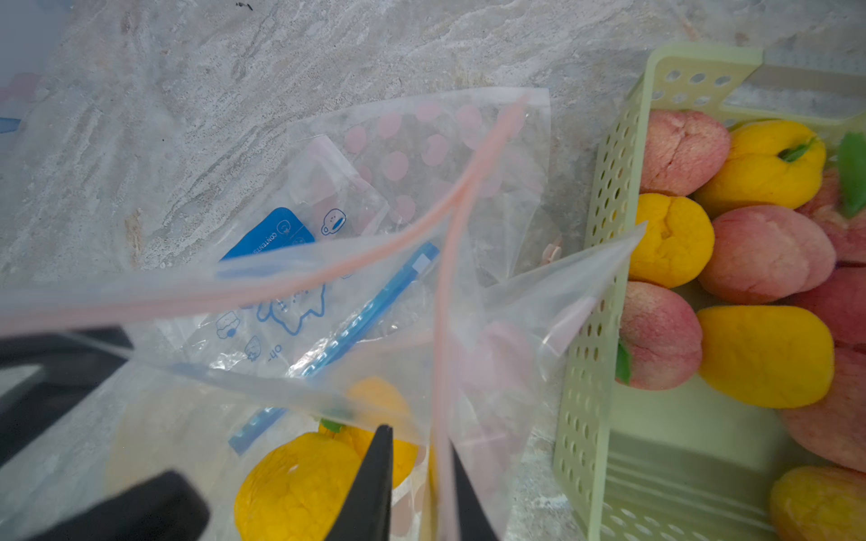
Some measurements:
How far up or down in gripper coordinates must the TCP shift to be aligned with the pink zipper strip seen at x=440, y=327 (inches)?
2.6 inches down
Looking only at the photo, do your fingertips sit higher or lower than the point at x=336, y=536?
Higher
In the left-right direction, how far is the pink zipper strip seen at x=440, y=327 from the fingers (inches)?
0.8 inches to the right
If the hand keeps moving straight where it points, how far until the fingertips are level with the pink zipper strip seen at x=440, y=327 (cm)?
About 14.7 centimeters
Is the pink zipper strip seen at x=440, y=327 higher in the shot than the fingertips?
Yes
